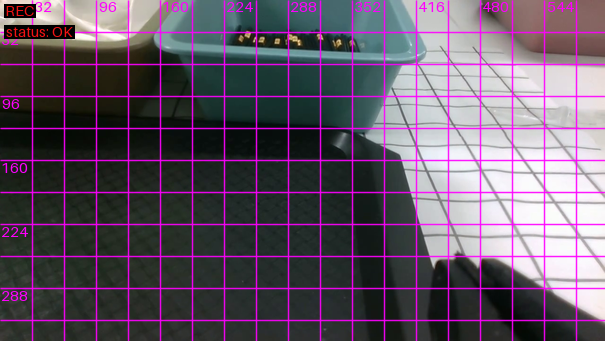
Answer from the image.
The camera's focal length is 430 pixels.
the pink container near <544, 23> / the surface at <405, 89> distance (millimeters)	253
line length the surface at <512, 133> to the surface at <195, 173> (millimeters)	330
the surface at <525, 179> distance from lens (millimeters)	398
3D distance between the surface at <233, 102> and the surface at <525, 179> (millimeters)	280
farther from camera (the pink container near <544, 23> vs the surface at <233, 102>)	pink container near <544, 23>
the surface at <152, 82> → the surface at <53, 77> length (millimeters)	98
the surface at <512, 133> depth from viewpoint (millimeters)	460
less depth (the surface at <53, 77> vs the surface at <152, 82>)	surface at <53, 77>
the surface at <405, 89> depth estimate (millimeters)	525
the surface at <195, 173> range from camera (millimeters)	368
